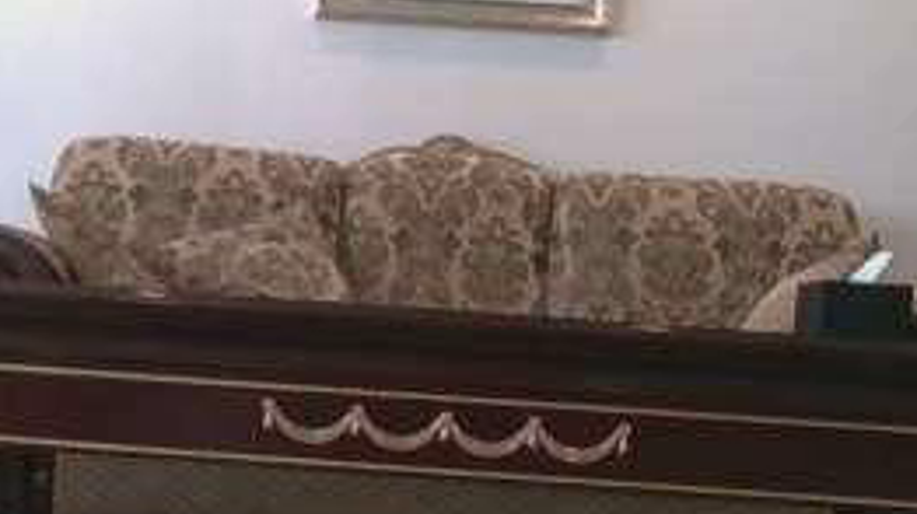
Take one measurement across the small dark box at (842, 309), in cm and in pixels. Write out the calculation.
Physical size ≈ 14.3 cm
Edge pixels: (796, 307), (911, 313)
Size in the image = √((911 − 796)² + (313 − 307)²) = 115 px
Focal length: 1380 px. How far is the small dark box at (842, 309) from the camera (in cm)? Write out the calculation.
Distance = focal length × physical size / size in the image = 1380 × 14.3 / 115 = 171.6 cm
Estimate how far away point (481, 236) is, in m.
3.443
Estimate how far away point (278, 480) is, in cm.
280.8
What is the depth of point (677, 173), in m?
3.696
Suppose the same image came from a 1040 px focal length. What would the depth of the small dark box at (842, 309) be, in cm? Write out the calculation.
Distance = focal length × physical size / size in the image = 1040 × 14.3 / 115 = 129.3 cm
